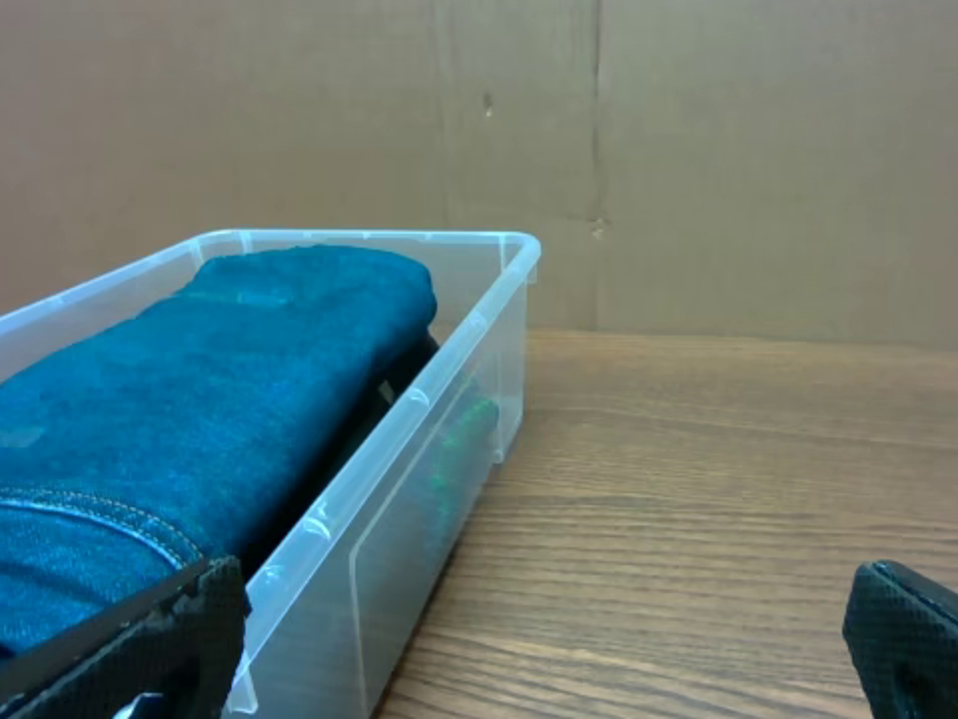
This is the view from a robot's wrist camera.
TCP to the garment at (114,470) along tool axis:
12.6 cm
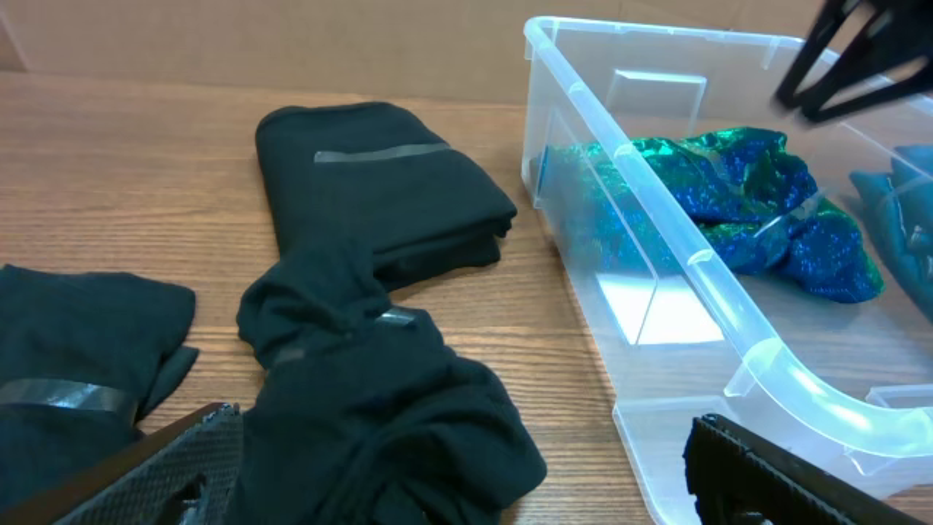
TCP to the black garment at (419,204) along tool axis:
24.1 cm
